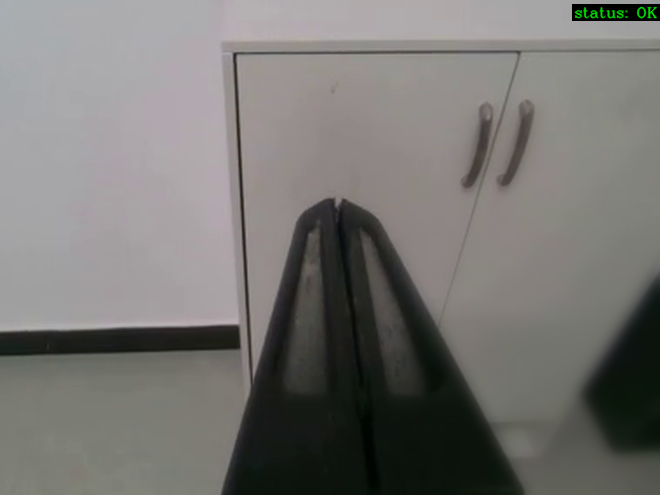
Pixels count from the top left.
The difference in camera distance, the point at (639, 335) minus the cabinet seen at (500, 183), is 42.7cm.
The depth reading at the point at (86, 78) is 81.6cm.
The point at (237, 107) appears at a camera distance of 52.1cm.
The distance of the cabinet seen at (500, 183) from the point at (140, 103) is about 54.0cm.
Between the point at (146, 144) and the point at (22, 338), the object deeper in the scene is the point at (22, 338).
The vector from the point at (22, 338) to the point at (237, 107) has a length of 92.8cm.
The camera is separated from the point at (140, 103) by 85.1cm.
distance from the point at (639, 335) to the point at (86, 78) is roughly 103.7cm
